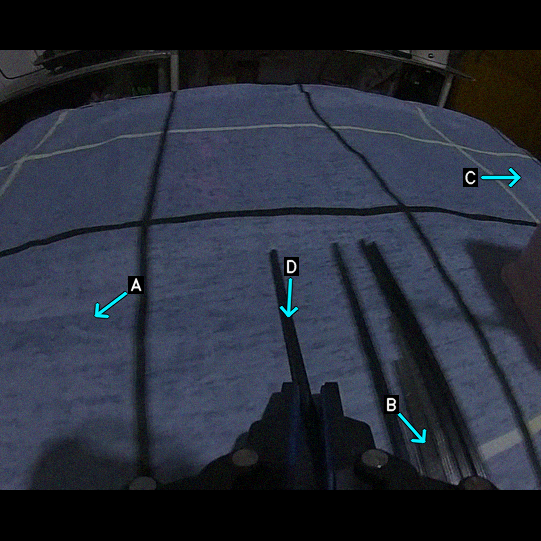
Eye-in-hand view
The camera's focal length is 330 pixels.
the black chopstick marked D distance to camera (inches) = 6
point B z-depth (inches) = 4
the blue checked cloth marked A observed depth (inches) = 6
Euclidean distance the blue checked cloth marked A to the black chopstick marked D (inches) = 4
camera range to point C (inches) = 12
